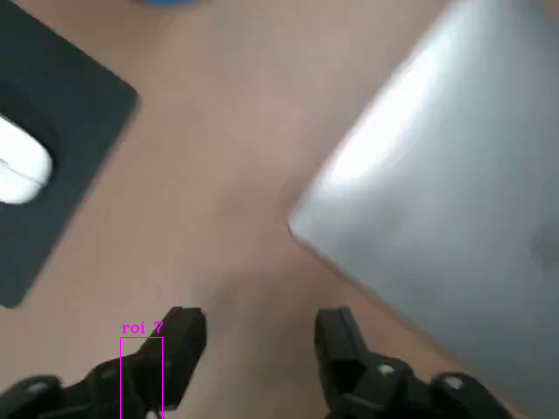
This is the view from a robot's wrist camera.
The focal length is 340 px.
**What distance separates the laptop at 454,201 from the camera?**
around 23.6 cm

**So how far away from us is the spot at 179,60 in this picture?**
around 23.4 cm

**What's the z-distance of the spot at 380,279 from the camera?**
around 24.8 cm

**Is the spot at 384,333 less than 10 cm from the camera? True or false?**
false

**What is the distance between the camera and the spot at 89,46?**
around 23.7 cm

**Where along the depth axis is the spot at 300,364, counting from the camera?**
around 26.3 cm

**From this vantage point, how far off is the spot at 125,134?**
around 24.4 cm

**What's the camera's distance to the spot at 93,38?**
around 23.6 cm

